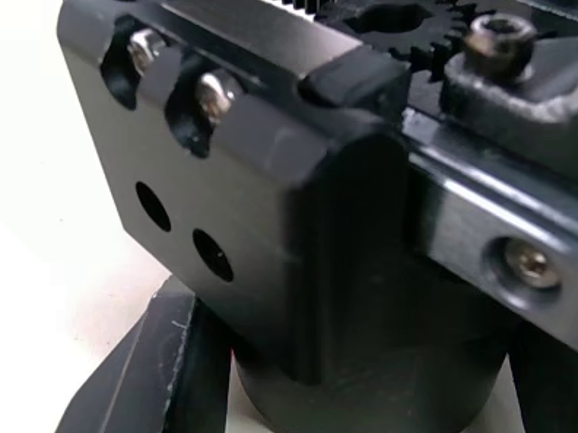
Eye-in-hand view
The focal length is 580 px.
Input: How far away does the point at (184, 207) sit from the point where this was shot? Give it in millimetres. Tell me briefly.
Output: 60 millimeters or so.
Input: Need depth of the point at (178, 317) from the camera. Give it in millimetres. Tell me briefly.
Output: Somewhere near 70 millimeters.
Input: What's the distance to the point at (137, 140) from the camera position? Give it in millimetres. Tell me briefly.
Output: 62 millimeters or so.
Input: How far is the point at (543, 10) from me, looking through this camera? Give it in millimetres. Tell me briefly.
Output: Approximately 62 millimeters.
